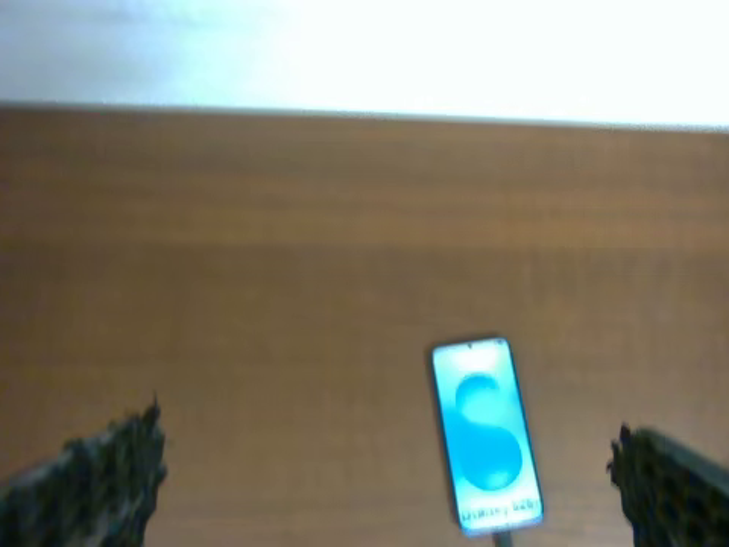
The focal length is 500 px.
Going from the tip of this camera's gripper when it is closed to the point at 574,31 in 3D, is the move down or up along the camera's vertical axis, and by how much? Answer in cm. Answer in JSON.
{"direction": "up", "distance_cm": 24.2}

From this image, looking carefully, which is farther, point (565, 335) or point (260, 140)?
point (260, 140)

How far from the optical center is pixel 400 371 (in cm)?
45.6

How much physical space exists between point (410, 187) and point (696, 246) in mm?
305

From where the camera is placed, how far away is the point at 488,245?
490 mm

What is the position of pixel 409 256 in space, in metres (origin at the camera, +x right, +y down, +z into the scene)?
(0.045, -0.017, 0.487)

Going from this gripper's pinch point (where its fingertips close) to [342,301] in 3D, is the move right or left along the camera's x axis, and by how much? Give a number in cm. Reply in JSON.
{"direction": "left", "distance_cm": 2.6}

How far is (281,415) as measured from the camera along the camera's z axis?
17.52 inches

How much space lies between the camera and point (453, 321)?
0.469 m

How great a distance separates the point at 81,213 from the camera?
1.641ft

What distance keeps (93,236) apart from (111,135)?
4.35 inches

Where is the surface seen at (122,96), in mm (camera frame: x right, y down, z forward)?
(-249, -182, 524)

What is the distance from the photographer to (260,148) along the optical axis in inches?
20.51

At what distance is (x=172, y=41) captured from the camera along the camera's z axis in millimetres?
444

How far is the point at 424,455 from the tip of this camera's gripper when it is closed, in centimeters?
36.6

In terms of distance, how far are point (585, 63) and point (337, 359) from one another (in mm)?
360

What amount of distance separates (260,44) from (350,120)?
0.404 ft

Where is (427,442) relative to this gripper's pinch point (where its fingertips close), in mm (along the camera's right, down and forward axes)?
(51, 118, 342)

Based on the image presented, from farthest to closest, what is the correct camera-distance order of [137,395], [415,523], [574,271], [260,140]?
[260,140] > [574,271] > [137,395] > [415,523]

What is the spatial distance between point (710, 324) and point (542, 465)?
22.4cm

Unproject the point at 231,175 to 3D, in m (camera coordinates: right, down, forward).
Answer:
(-0.134, -0.100, 0.512)

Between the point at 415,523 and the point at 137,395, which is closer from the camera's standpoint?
the point at 415,523

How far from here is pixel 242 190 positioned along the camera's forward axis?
507 millimetres

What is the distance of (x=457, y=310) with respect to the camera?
47.2 cm

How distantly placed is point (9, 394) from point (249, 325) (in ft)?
0.699

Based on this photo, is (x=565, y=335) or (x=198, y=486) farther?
(x=565, y=335)

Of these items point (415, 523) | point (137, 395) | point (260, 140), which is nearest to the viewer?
point (415, 523)
